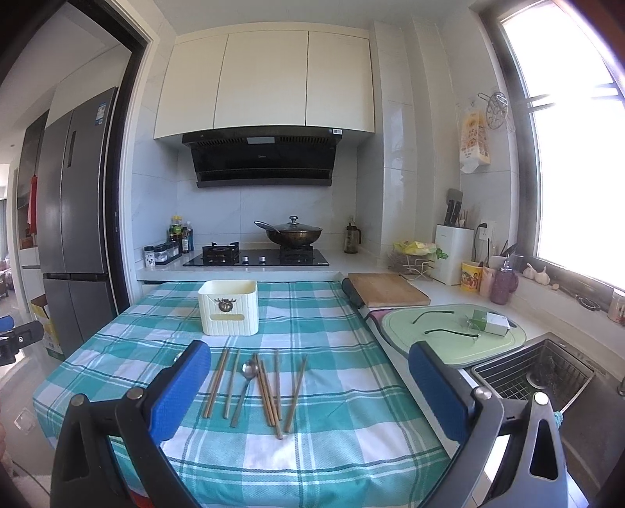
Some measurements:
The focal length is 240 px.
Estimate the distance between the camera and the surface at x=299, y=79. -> 102.6 cm.
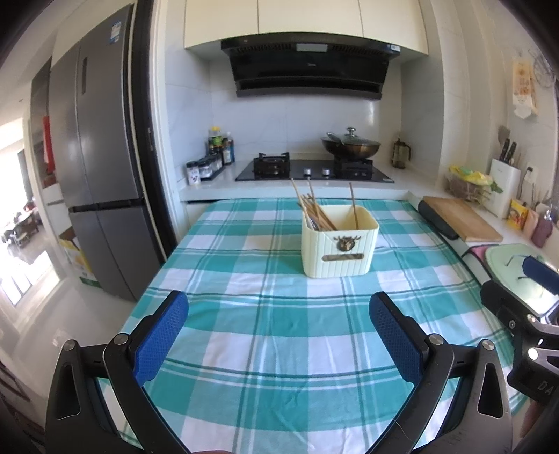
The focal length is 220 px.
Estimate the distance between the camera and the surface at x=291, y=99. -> 117.0 cm.
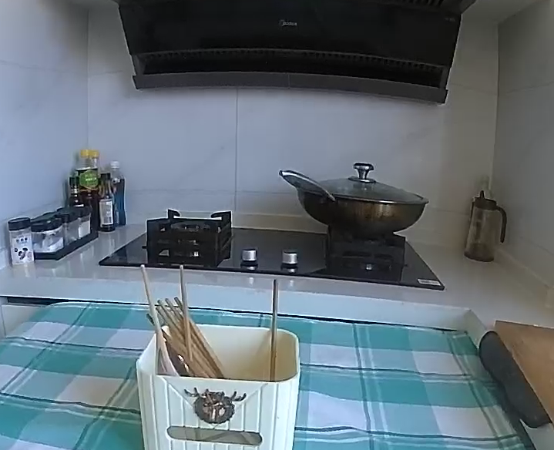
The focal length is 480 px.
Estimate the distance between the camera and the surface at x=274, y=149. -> 142.8 cm.
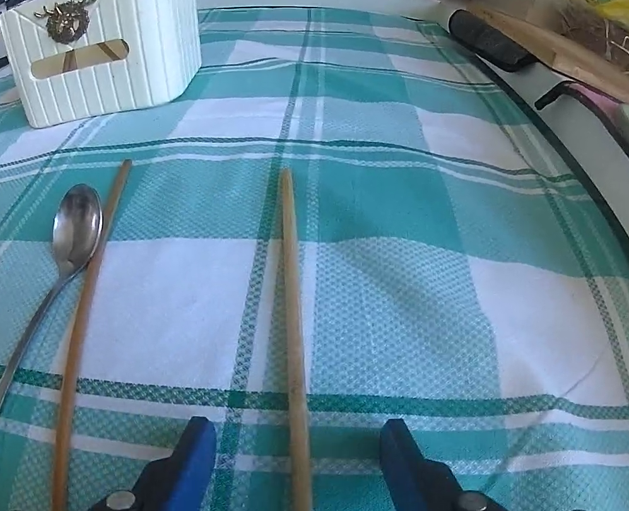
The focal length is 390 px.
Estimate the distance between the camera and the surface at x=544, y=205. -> 21.9 cm.
